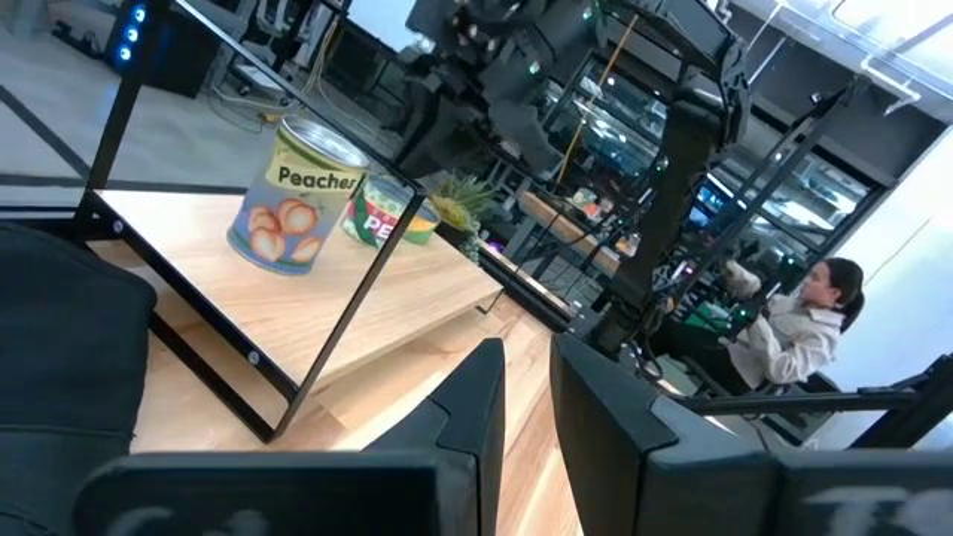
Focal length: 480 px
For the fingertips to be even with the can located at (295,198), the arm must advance 22.9cm.
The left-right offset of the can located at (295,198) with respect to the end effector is 13.8cm to the left.
